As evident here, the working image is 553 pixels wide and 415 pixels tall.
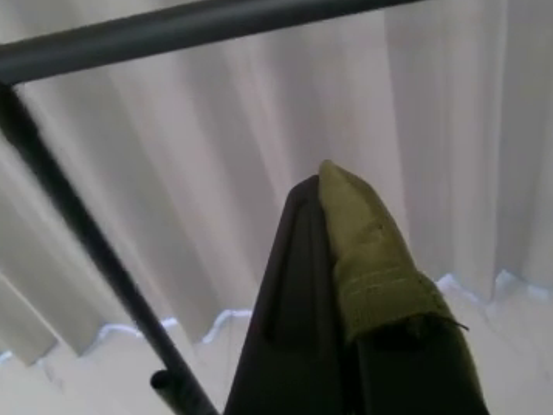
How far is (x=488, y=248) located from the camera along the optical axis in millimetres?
1226

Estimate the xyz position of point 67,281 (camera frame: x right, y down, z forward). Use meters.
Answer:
(-0.578, 0.205, 1.396)

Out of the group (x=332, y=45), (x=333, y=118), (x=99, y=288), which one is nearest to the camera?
(x=332, y=45)

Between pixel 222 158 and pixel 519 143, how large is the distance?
637mm

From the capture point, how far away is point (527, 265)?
4.321 ft

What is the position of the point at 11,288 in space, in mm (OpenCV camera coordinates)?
(-691, 213, 1315)

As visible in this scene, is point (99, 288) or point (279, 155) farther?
point (99, 288)

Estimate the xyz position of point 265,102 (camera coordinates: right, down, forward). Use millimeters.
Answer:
(-20, -205, 989)

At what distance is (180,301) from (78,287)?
302 millimetres

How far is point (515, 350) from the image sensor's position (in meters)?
1.237

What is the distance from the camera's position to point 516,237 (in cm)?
125.4

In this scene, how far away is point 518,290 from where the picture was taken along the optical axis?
4.420ft

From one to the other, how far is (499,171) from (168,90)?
0.729 meters

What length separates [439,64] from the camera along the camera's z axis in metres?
0.959

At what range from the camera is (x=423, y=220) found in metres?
1.229

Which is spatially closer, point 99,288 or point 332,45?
point 332,45

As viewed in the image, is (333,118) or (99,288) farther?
(99,288)

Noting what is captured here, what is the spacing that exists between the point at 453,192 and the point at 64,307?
1.099 m

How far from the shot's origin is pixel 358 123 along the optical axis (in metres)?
1.051

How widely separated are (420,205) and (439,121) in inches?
8.93

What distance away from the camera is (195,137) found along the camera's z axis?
1.058m

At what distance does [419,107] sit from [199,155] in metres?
0.472

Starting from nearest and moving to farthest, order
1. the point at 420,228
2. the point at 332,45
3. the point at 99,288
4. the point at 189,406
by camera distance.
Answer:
the point at 189,406 → the point at 332,45 → the point at 420,228 → the point at 99,288
